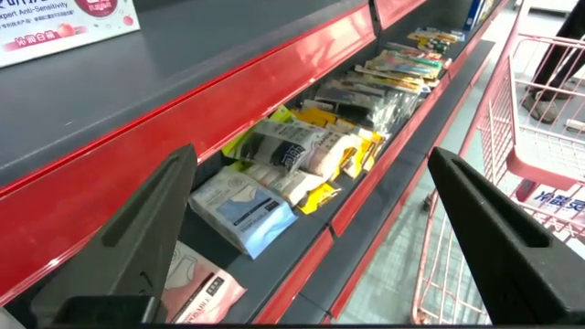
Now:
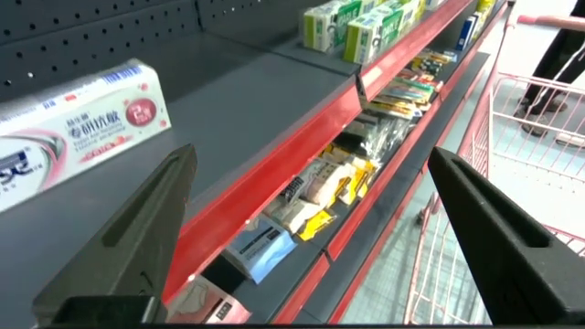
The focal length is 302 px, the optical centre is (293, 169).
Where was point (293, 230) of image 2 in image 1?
[294, 202]
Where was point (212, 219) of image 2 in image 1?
[183, 117]
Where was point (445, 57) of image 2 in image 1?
[453, 36]
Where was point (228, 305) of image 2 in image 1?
[220, 280]
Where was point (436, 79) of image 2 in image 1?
[444, 56]
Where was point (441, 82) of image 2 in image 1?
[449, 59]
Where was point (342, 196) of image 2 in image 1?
[347, 169]
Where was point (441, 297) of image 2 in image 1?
[451, 285]
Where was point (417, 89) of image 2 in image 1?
[424, 65]
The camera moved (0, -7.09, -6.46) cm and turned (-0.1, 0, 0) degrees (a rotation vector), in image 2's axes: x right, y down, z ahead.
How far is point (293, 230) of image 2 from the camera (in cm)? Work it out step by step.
In image 1: (294, 202)
Lens distortion: small
Without the rotation = (294, 202) rotated by (0.1, 0, 0) degrees = (294, 201)
Shift in y = 201 - 230 = -29 px
Pixels from centre = 201 - 169 = 32 px
Depth = (focal length * move down - pixels from centre * move ahead) / shift = (302 * (-7.09) - 32 * (-6.46)) / (-29) = (-2141.18 - (-206.72)) / (-29) = -1934.46 / (-29) = 66.7 cm
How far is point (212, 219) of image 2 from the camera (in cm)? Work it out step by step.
In image 1: (183, 117)
Lens distortion: small
Without the rotation = (183, 117) rotated by (0.1, 0, 0) degrees = (183, 116)
Shift in y = 116 - 219 = -103 px
Pixels from centre = 116 - 169 = -53 px
Depth = (focal length * move down - pixels from centre * move ahead) / shift = (302 * (-7.09) - (-53) * (-6.46)) / (-103) = (-2141.18 - 342.38) / (-103) = -2483.56 / (-103) = 24.1 cm
